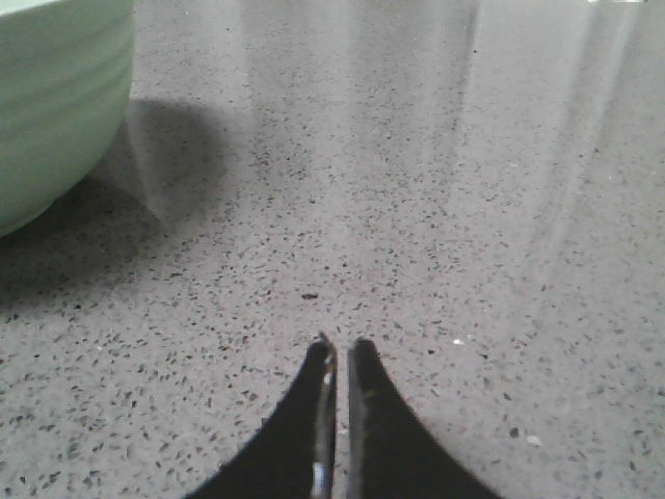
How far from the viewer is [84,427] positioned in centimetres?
14.8

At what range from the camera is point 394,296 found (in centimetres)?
19.2

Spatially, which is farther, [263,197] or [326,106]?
[326,106]

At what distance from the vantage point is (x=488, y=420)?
150 millimetres

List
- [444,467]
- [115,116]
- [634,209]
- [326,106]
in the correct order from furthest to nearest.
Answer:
[326,106] > [634,209] > [115,116] > [444,467]

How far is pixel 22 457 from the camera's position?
0.460 feet

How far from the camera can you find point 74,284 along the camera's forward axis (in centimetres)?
19.8

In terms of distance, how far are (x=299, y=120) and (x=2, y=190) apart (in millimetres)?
180

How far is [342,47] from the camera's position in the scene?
0.438m

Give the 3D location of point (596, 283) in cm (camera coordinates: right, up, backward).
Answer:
(10.1, -1.7, -19.8)

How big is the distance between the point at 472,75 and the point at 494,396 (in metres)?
0.286

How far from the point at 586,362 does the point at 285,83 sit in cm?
27.9

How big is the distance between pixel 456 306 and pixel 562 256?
57 millimetres

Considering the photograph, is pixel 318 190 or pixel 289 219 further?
pixel 318 190

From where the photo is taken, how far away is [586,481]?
0.135 m

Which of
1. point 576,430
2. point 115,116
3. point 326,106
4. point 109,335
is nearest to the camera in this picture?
point 576,430

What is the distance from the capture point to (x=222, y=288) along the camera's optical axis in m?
0.196

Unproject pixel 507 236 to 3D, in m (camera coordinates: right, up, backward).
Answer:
(0.074, 0.001, -0.222)

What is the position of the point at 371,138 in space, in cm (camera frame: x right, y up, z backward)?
(2.0, 5.9, -29.8)

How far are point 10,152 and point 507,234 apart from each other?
192mm

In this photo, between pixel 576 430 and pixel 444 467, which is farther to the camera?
pixel 576 430

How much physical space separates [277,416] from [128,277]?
139 millimetres

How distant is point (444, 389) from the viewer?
0.158 m
